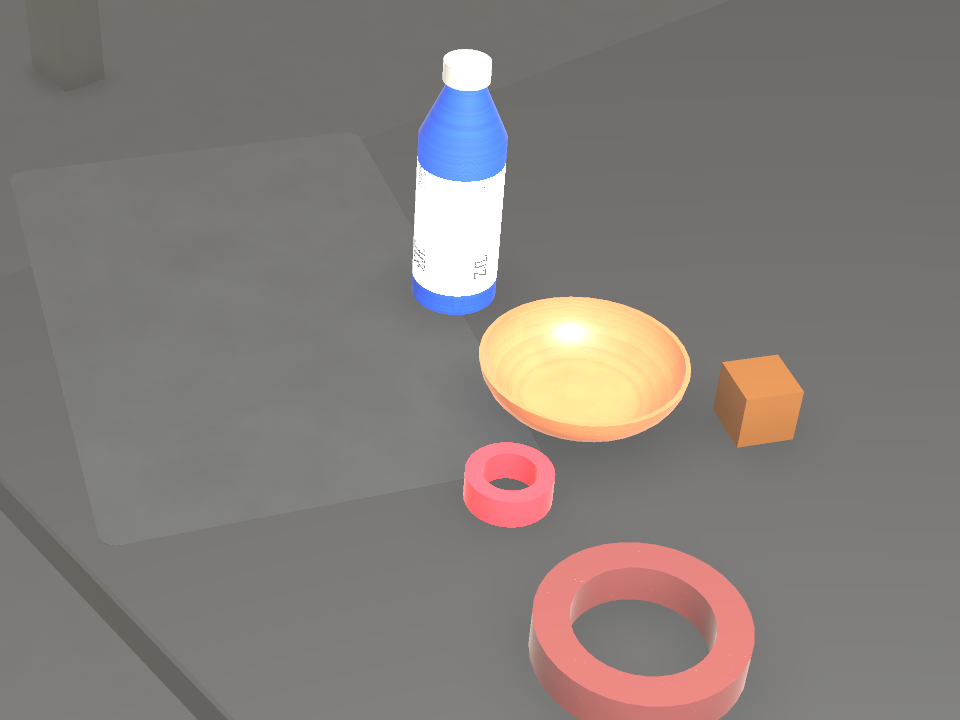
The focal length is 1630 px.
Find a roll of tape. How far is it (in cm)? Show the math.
Pixel: (507, 501)
Edge pixels: (464, 479), (553, 489)
Apparent span = sqrt((553 - 464)^2 + (489 - 479)^2) = 90 px
Real span: about 5.1 cm
Distance = focal length * real span / apparent span = 1630 * 5.1 / 90 = 92.4 cm
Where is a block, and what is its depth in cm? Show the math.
Pixel: (758, 400)
Edge pixels: (714, 407), (802, 394)
Apparent span = sqrt((802 - 714)^2 + (407 - 394)^2) = 89 px
Real span: about 5.7 cm
Distance = focal length * real span / apparent span = 1630 * 5.7 / 89 = 104.4 cm
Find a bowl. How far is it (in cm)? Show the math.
Pixel: (584, 368)
Edge pixels: (481, 369), (690, 369)
Apparent span = 690 - 481 = 209 px
Real span: about 12.7 cm
Distance = focal length * real span / apparent span = 1630 * 12.7 / 209 = 99.0 cm
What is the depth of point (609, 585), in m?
0.873
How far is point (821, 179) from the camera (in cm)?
125.1
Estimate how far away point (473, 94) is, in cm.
100.0
